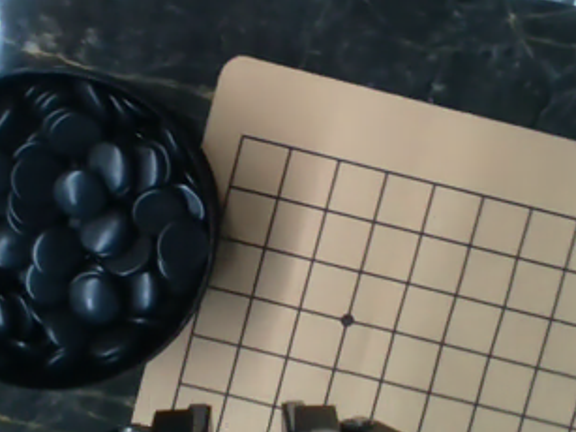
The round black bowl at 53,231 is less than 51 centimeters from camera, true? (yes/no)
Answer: yes
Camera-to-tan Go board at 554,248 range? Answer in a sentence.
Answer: Looking through the camera, the tan Go board at 554,248 is about 39.5 centimeters away.
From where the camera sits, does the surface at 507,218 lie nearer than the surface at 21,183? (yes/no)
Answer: no
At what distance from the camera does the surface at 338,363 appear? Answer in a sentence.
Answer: The range from the camera to the surface at 338,363 is 39.7 centimeters.
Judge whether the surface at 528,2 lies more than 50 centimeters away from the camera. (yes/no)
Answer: no
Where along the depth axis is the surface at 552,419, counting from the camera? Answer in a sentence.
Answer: From the lens, the surface at 552,419 is about 40.5 centimeters away.
